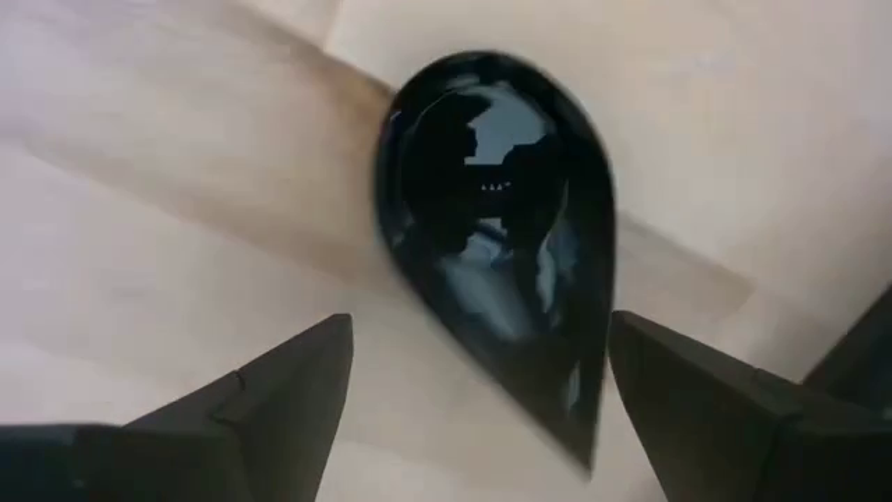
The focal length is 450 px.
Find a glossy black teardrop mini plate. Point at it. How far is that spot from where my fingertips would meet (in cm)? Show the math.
Where the fingertips would meet: pixel (485, 330), depth ≈ 10.9 cm
Glossy black teardrop mini plate: pixel (503, 239), depth ≈ 10.9 cm
Forward = object depth − fingertip depth = 10.9 − 10.9 = 0.0 cm
Right of the fingertips ≈ 0.4 cm
Down from the fingertips ≈ -2.2 cm
Straight-line distance = √(forward² + right² + down²) = √(0.0² + 0.4² + (-2.2)²) = 2.2 cm
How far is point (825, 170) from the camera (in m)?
0.115
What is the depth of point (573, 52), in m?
0.097
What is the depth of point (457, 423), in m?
0.131
